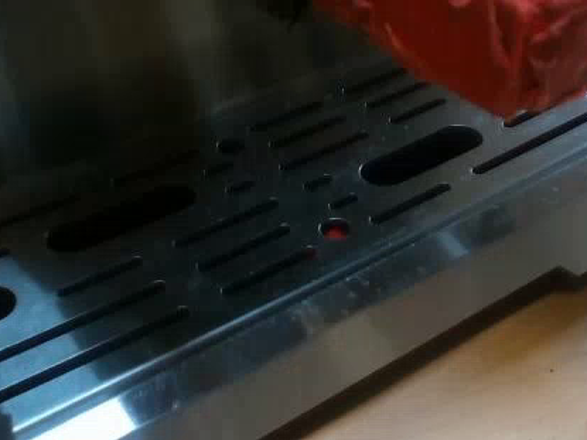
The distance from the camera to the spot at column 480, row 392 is 30 cm.
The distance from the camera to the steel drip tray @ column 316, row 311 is 26 cm.
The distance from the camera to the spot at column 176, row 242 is 29 cm.
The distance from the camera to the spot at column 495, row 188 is 30 cm.
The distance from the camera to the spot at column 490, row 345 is 32 cm.
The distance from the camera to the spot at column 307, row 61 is 37 cm.
